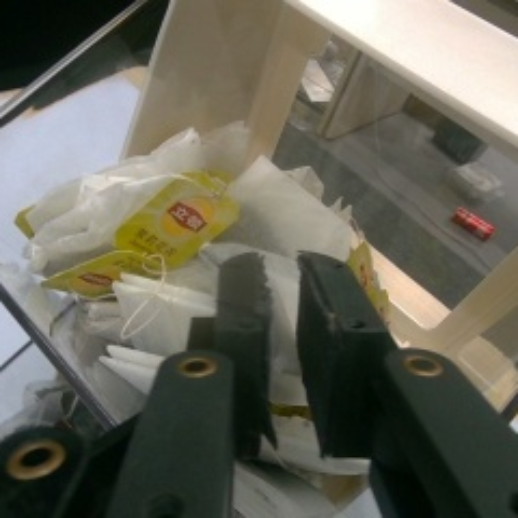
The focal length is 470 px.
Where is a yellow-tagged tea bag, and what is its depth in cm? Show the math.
Position in the image: (184, 216)
Endpoints: (143, 251), (224, 183)
Apparent size = √((224 − 143)² + (251 − 183)²) = 106 px
True size ≈ 3.0 cm
Distance = focal length × true size / apparent size = 470 × 3.0 / 106 = 13.3 cm
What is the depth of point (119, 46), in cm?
13.4
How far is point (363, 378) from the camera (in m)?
0.075
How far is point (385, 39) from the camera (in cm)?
11.1
